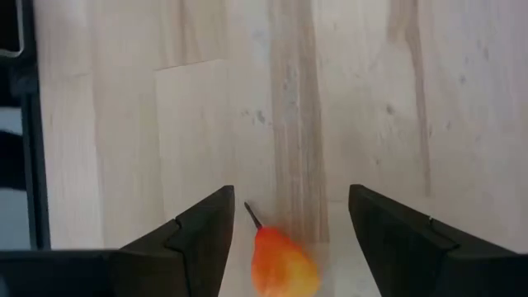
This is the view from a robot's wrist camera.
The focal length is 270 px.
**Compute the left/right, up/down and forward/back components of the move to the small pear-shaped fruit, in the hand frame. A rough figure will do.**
left by 0 cm, down by 3 cm, back by 1 cm

